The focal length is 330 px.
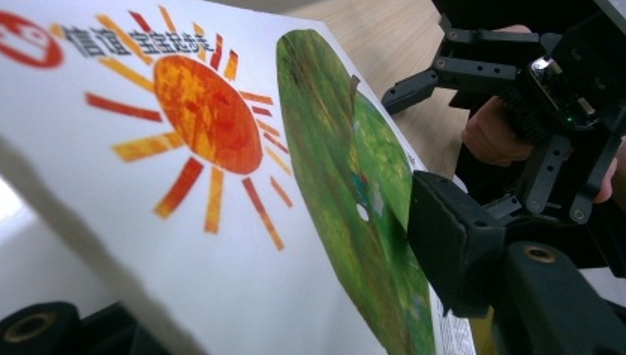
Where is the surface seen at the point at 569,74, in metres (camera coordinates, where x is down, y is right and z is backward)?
(-0.057, 0.141, -0.178)

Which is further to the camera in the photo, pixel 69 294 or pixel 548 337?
pixel 69 294

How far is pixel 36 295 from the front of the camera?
7.8 cm

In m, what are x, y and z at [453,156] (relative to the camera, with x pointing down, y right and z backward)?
(-0.018, 0.121, -0.282)

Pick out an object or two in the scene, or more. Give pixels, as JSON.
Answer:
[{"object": "orange sun", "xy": [207, 113]}]

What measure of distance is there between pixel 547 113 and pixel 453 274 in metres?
0.161

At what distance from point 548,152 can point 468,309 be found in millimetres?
147

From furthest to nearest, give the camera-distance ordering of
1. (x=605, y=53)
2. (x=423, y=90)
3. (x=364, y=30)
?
(x=364, y=30), (x=423, y=90), (x=605, y=53)

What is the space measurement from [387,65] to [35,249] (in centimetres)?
25.1

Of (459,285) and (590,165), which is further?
(590,165)

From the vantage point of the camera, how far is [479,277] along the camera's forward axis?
70mm

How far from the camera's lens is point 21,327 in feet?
0.167

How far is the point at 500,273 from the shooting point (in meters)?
0.066

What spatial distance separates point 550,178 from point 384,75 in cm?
13.4

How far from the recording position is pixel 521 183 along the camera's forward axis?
183mm

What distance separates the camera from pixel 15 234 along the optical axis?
0.079 m

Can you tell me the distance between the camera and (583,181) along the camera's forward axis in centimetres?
17.0

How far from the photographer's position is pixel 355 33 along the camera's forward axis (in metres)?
0.246
